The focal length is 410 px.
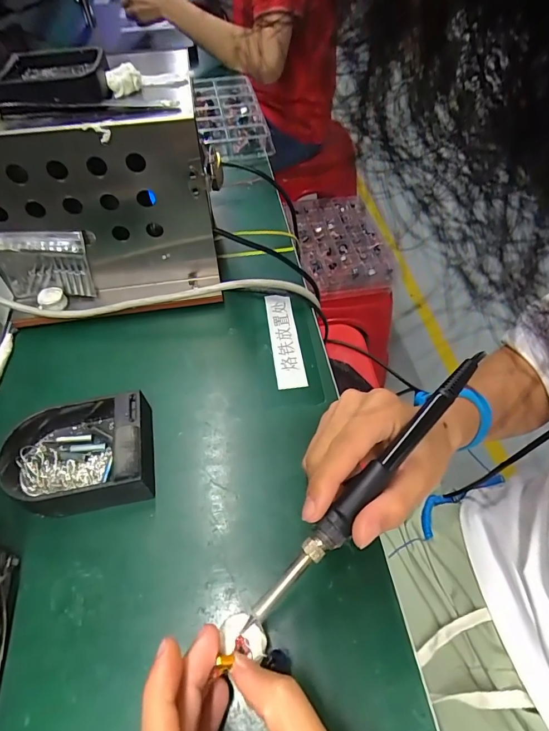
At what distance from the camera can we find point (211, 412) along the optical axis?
33.9 centimetres

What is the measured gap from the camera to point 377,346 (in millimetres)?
1022

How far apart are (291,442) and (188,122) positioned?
10.06 inches

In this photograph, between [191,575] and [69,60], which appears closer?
[191,575]

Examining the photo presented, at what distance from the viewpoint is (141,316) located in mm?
417

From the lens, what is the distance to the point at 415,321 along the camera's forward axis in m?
0.622

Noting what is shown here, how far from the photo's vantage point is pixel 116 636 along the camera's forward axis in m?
0.248

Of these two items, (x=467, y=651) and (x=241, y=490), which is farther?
(x=467, y=651)

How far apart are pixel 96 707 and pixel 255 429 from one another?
19.2cm

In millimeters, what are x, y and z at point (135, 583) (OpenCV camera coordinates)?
(-90, 140, 266)

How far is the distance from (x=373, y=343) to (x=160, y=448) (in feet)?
2.548

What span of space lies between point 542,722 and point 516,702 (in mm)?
24

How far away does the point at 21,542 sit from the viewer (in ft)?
0.918

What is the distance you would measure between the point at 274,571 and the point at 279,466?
7.1 centimetres

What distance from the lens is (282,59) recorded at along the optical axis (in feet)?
2.763

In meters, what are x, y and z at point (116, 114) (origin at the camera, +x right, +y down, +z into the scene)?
(-0.119, -0.188, 0.310)

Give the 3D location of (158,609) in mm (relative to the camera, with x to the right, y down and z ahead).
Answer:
(-72, 151, 256)

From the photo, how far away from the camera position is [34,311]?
0.384 metres

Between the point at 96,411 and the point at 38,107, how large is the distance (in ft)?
0.756

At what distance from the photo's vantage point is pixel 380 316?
0.964 metres

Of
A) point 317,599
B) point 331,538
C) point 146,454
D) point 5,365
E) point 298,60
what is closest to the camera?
point 331,538

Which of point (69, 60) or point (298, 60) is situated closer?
point (69, 60)

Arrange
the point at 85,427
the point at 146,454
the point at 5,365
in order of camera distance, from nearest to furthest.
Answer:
the point at 146,454, the point at 85,427, the point at 5,365
